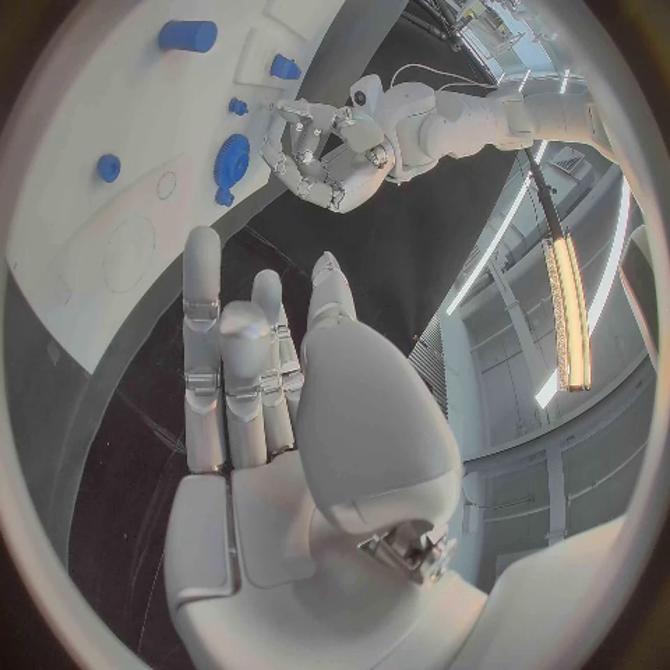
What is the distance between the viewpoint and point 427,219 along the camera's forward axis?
2.808 ft

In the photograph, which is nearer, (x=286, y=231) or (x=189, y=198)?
(x=189, y=198)

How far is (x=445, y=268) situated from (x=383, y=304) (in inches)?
17.91

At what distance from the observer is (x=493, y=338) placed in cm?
227.5

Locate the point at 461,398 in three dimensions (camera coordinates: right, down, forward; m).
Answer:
(1.481, 0.569, 1.748)

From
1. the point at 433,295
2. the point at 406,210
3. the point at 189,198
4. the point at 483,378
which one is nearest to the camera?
the point at 189,198

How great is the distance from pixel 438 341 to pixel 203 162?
2197 mm

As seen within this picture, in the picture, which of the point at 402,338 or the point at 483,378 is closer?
the point at 402,338

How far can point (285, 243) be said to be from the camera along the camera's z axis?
96.9 cm

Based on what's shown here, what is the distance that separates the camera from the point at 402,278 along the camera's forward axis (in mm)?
1097

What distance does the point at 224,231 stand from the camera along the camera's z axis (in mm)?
287

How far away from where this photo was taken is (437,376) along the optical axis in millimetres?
1583

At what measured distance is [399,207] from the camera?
0.846 meters

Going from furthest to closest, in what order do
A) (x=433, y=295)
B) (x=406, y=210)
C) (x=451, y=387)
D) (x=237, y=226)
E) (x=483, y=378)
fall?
(x=483, y=378), (x=451, y=387), (x=433, y=295), (x=406, y=210), (x=237, y=226)

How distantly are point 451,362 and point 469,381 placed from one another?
510mm

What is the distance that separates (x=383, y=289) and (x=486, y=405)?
233.8 centimetres

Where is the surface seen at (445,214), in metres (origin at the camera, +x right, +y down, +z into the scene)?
(0.630, -0.516, 0.816)

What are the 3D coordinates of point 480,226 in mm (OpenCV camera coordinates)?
(889, -503, 816)

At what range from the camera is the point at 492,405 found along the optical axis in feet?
6.470

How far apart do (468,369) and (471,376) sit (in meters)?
0.095

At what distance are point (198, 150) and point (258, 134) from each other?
0.387ft

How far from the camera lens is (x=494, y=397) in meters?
1.976

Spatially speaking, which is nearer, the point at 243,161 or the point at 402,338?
the point at 243,161
